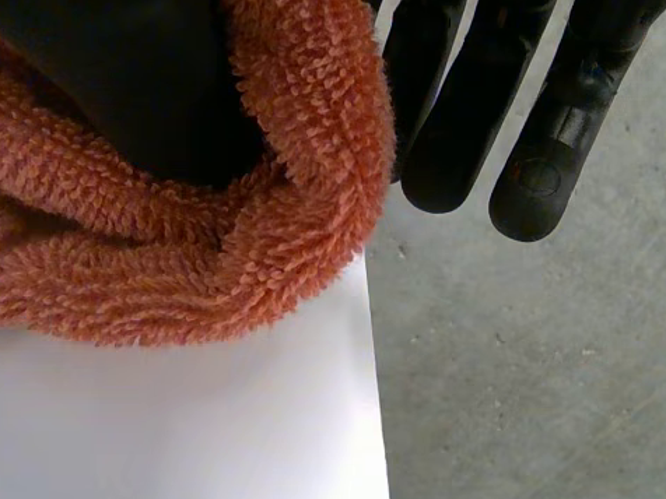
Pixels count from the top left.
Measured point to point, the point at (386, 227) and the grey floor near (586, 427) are 393 millimetres apart.
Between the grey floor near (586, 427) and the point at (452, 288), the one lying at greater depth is the grey floor near (586, 427).
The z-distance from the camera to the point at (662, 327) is 620 millimetres.
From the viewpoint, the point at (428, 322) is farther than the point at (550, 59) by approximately 148 millimetres.
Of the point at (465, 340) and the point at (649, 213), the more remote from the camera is the point at (465, 340).
